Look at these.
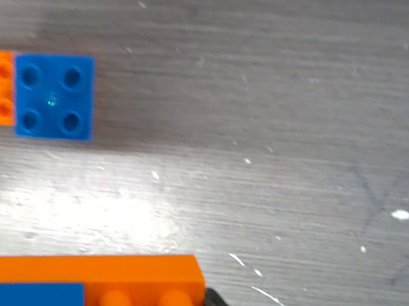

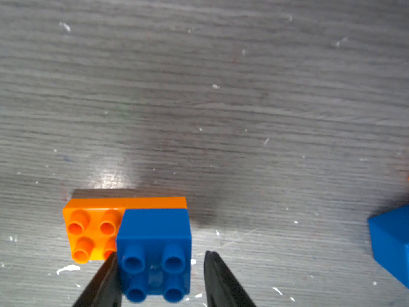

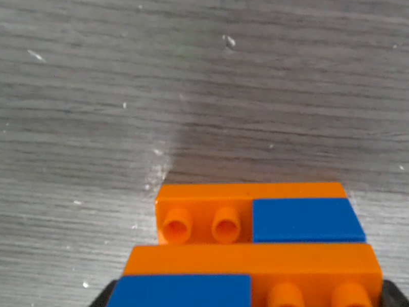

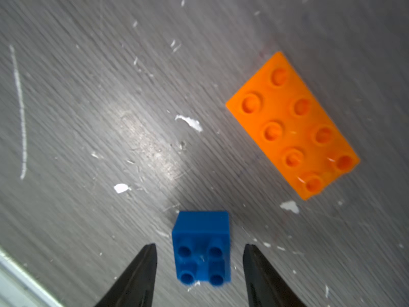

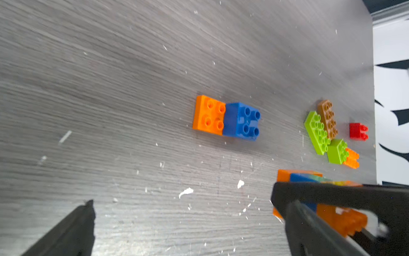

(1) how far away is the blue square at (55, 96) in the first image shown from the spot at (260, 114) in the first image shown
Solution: 9.5 centimeters
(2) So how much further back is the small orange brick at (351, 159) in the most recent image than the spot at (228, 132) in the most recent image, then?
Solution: 23.3 centimeters
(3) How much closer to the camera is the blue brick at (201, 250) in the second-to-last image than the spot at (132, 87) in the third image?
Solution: 2.4 centimeters
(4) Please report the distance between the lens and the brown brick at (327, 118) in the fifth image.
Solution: 39.0 centimeters
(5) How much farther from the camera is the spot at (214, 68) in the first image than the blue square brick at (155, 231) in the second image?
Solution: 7.2 centimeters
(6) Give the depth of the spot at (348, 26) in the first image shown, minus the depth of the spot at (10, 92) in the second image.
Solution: 8.8 centimeters
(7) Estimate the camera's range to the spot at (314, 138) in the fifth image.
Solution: 36.6 centimeters
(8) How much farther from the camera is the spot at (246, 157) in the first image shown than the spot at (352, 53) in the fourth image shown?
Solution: 9.0 centimeters
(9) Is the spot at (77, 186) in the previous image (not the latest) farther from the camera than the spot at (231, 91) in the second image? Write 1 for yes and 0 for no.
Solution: 1
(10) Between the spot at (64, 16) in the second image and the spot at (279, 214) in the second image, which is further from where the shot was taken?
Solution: The spot at (279, 214) in the second image
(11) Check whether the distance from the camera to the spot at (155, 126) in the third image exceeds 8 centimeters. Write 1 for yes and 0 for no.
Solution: 1
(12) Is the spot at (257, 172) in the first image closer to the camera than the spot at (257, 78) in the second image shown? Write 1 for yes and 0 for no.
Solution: 0
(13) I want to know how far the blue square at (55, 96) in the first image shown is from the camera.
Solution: 10.9 centimeters
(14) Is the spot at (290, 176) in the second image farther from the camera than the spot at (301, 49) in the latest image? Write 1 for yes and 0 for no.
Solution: 0
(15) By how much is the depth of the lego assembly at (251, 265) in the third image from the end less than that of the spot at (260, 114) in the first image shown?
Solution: 8.2 centimeters
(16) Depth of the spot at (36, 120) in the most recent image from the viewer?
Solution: 12.5 centimeters
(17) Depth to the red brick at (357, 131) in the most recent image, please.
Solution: 49.0 centimeters
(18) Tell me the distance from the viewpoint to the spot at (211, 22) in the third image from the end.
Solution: 10.2 centimeters
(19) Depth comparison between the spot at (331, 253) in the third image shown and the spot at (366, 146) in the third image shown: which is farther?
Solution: The spot at (366, 146) in the third image shown
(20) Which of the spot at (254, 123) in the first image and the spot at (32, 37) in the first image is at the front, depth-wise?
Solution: The spot at (32, 37) in the first image
